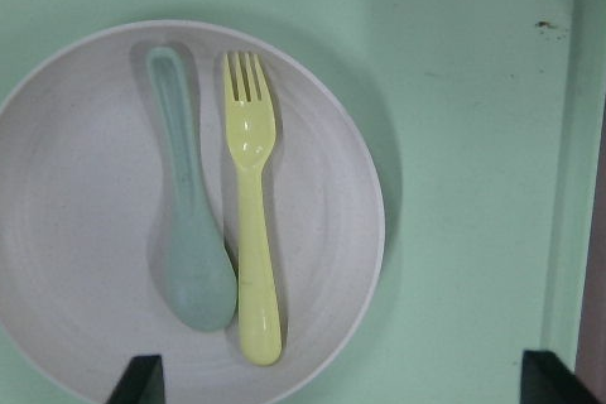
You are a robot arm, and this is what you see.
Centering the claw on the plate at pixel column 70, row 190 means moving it 13 cm to the left and 3 cm up.
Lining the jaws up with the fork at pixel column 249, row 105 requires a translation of 4 cm to the left and 7 cm up.
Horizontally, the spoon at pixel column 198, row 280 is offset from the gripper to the left.
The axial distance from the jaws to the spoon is 14 cm.
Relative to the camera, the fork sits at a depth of 29 cm.
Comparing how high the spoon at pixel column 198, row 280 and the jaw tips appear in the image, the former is higher.
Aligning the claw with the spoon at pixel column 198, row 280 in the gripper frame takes 6 cm to the left and 2 cm down.
